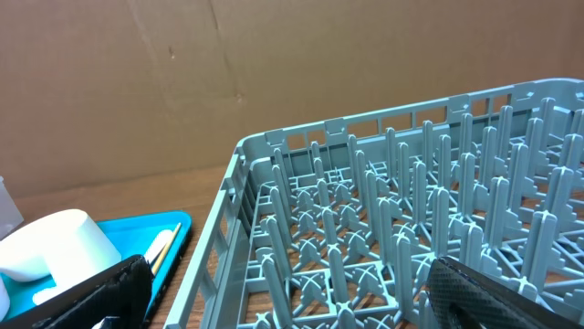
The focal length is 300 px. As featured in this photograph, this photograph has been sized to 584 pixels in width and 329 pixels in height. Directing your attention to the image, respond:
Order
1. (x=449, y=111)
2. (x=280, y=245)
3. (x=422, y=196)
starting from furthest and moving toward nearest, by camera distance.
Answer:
(x=449, y=111) > (x=422, y=196) > (x=280, y=245)

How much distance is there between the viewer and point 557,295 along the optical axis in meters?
0.240

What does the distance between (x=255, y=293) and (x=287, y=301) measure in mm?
64

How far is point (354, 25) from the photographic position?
0.520 metres

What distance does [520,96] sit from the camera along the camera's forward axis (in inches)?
16.42

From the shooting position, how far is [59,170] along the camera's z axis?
695 millimetres

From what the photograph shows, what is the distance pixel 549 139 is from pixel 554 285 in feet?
0.855

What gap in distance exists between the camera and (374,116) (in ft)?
1.445

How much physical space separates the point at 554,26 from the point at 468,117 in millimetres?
292

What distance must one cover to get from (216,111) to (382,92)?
0.331 metres

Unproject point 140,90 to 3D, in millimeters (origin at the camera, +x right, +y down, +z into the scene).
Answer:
(-301, -147, 595)

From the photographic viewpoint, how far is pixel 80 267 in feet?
1.164

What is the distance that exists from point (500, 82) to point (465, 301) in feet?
2.011

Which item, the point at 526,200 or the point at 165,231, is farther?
the point at 165,231

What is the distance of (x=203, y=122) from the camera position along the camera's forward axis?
61.7cm

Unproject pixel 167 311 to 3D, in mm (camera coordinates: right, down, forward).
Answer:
(-132, 161, 319)

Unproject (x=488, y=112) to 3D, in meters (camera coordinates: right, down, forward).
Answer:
(0.290, -0.073, 0.427)

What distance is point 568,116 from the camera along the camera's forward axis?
386mm

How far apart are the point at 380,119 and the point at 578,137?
0.727 ft

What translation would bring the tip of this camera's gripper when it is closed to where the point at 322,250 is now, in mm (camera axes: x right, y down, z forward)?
(40, 68, 252)

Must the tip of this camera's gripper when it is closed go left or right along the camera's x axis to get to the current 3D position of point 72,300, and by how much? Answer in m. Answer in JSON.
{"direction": "left", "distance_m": 0.047}

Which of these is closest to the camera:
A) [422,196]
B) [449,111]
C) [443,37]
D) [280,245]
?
[280,245]

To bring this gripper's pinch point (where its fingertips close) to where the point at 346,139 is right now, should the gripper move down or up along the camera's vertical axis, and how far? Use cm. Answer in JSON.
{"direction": "up", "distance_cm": 7.2}

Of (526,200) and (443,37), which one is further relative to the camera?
(443,37)

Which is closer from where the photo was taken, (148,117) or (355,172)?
(355,172)

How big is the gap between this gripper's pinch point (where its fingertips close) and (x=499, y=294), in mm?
56

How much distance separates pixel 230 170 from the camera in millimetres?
373
